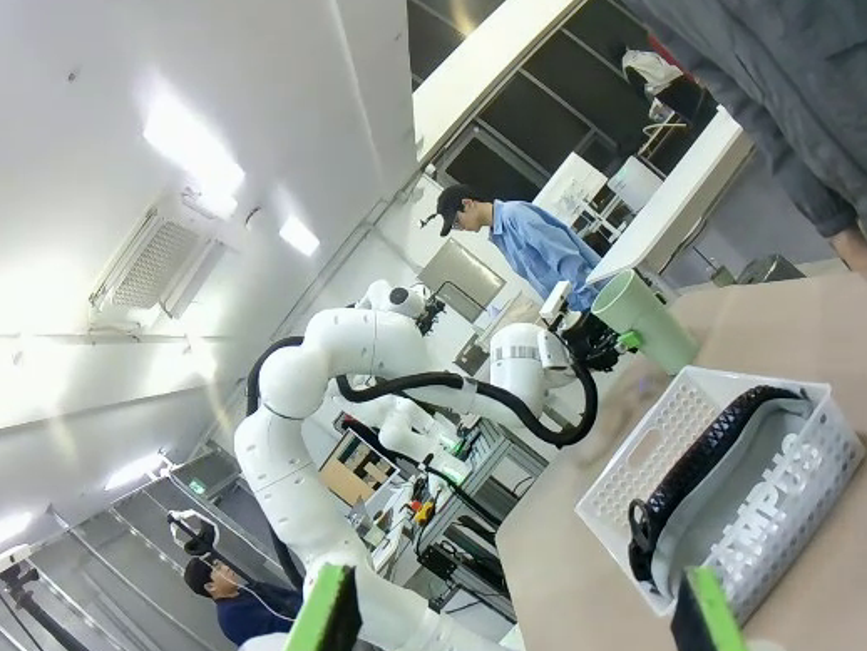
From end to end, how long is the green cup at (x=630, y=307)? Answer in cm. 16.9 cm
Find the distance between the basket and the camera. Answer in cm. 41.3 cm
